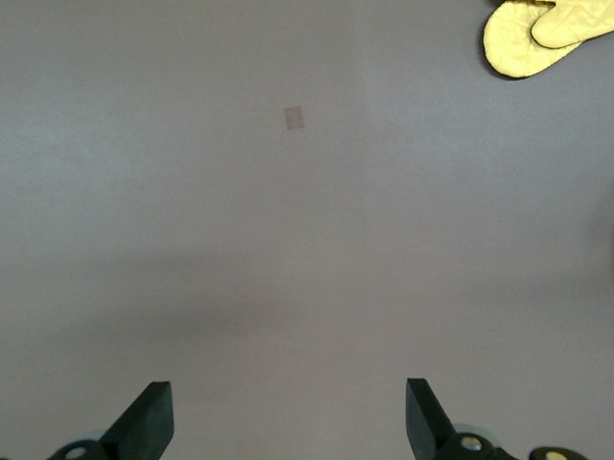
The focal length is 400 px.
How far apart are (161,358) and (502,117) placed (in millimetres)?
602

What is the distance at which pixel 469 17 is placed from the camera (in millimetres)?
522

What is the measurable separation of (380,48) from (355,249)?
0.275 metres

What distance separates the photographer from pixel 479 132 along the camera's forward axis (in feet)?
1.772

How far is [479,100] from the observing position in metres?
0.535

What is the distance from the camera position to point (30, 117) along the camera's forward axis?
0.554 meters

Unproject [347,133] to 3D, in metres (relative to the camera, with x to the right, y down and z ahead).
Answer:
(0.055, -0.133, 0.545)

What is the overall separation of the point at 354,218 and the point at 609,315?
0.407m

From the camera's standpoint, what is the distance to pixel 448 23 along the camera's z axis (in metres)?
0.524

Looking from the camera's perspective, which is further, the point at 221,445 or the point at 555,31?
the point at 221,445

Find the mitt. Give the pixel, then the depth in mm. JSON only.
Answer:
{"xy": [558, 30], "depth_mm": 506}

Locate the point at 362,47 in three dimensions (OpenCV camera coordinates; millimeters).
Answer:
(75, -245, 531)

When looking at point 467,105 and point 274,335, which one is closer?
point 467,105

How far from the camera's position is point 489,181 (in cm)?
54.8

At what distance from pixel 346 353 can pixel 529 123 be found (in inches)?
16.39

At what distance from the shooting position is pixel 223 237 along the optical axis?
568 mm

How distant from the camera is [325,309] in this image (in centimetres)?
57.7
